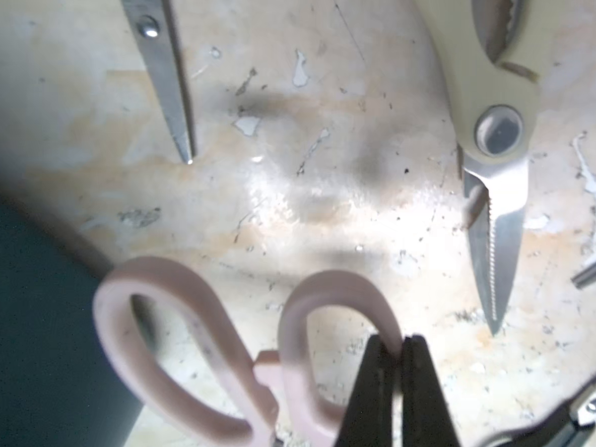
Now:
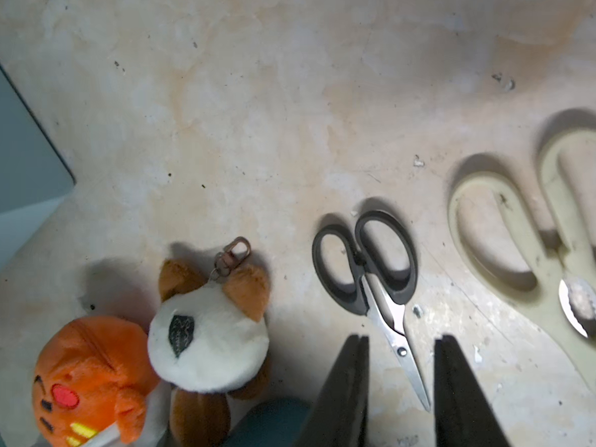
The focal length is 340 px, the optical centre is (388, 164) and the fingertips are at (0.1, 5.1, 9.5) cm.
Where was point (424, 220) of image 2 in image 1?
out of view
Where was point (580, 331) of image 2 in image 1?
[480, 29]
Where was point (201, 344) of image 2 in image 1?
out of view
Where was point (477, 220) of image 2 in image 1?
out of view
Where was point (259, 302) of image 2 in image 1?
out of view
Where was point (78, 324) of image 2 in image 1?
out of view
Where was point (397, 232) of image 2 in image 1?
out of view
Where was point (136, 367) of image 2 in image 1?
out of view
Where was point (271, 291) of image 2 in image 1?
out of view
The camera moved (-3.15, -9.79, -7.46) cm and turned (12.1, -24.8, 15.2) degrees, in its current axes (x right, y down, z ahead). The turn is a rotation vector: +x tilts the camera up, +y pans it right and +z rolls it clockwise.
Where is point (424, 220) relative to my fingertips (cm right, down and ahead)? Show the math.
In image 1: out of view, so can't triangulate
Estimated depth ≈ 17.5 cm
Right of the camera ≈ 1.9 cm
Down from the camera ≈ 2.7 cm
Offset = (right, down, depth) - fingertips = (1.9, 2.7, 17.5) - (0.1, 5.1, 9.5) = (1.8, -2.4, 8.0) cm
If I closed now, would that point be between the fingertips? no
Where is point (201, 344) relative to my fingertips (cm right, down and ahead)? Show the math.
In image 1: out of view, so can't triangulate
Estimated depth ≈ 18.2 cm
Right of the camera ≈ -10.0 cm
Down from the camera ≈ 9.0 cm
Offset = (right, down, depth) - fingertips = (-10.0, 9.0, 18.2) - (0.1, 5.1, 9.5) = (-10.1, 3.9, 8.7) cm
If I closed now, would that point be between the fingertips? no
